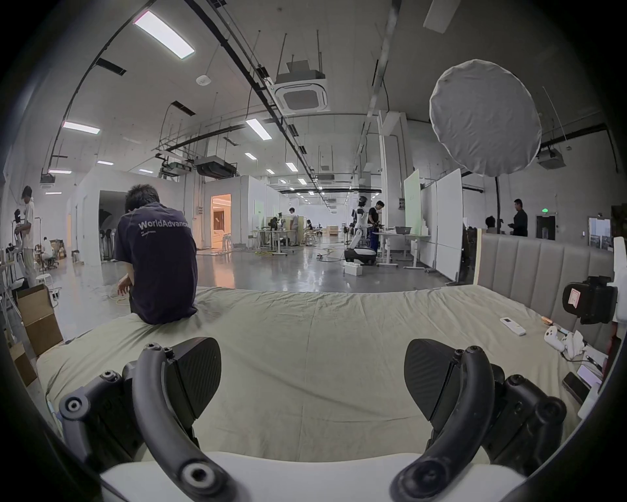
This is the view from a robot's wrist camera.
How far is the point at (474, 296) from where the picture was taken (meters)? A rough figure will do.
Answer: Somewhere near 0.77 meters.
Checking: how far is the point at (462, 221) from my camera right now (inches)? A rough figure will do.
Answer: Roughly 84 inches.
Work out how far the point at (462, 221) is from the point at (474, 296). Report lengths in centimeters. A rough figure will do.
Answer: approx 200 centimeters
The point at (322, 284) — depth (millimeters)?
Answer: About 2872 millimeters from the camera.
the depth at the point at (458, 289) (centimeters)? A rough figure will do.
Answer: It's roughly 91 centimeters from the lens.
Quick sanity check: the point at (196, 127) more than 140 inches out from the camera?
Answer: Yes.
